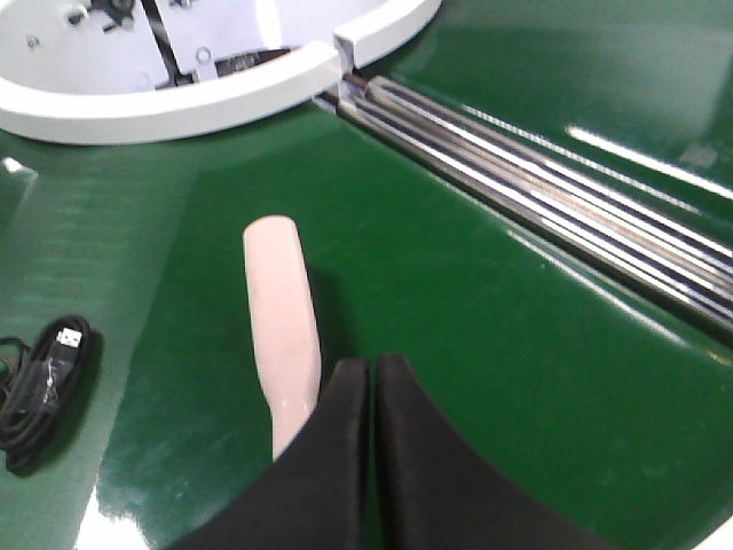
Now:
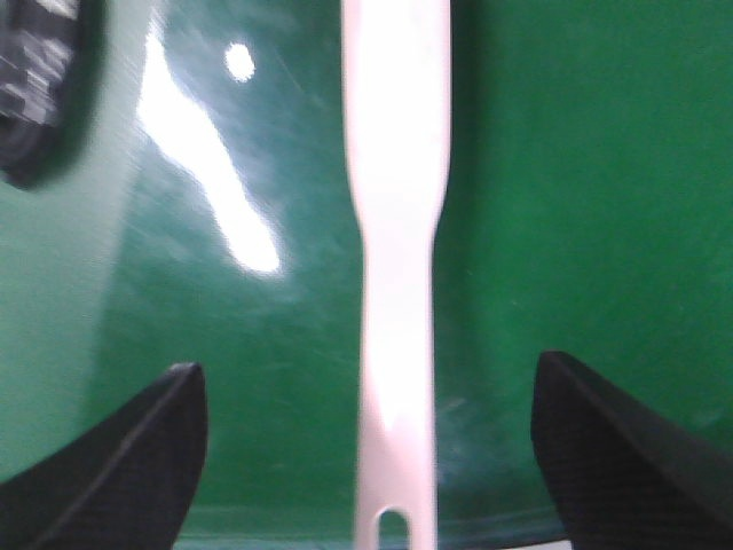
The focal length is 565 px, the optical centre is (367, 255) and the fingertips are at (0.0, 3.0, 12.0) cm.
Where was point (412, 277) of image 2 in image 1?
[303, 415]
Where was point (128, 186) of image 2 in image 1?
[104, 454]
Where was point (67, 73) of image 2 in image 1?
[67, 377]
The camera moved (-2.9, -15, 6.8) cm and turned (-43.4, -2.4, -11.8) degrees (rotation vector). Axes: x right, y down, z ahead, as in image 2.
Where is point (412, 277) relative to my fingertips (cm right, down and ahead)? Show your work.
Same point in image 1: (303, 415)
Lens distortion: small
With the camera's turn undone = (303, 415) rotated by (43.4, 2.4, 11.8) degrees = (338, -53)
Shift in y = -53 - 277 = -330 px
Pixels from centre = -53 - 255 = -308 px
Depth = (focal length * move down - pixels from centre * move ahead) / shift = (565 * (-15) - (-308) * 6.8) / (-330) = (-8475 - (-2094.4)) / (-330) = -6380.6 / (-330) = 19.3 cm
Right of the camera = (x - centre x) * depth / focal length = (412 - 367) * 19.3 / 565 = 1.5 cm
Down from the camera = (y - centre y) * depth / focal length = (277 - 255) * 19.3 / 565 = 0.8 cm
From the fingertips = (right, down, depth) - fingertips = (1.5, 0.8, 19.3) - (0.0, 3.0, 12.0) = (1.5, -2.2, 7.3) cm
Between the fingers? no
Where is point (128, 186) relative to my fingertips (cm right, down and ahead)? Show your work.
Same point in image 1: (104, 454)
Lens distortion: small
With the camera's turn undone = (104, 454) rotated by (43.4, 2.4, 11.8) degrees = (127, -55)
Shift in y = -55 - 186 = -241 px
Pixels from centre = -55 - 255 = -310 px
Depth = (focal length * move down - pixels from centre * move ahead) / shift = (565 * (-15) - (-310) * 6.8) / (-241) = (-8475 - (-2108)) / (-241) = -6367 / (-241) = 26.4 cm
Right of the camera = (x - centre x) * depth / focal length = (128 - 367) * 26.4 / 565 = -11.2 cm
Down from the camera = (y - centre y) * depth / focal length = (186 - 255) * 26.4 / 565 = -3.2 cm
From the fingertips = (right, down, depth) - fingertips = (-11.2, -3.2, 26.4) - (0.0, 3.0, 12.0) = (-11.2, -6.2, 14.4) cm
Between the fingers? no
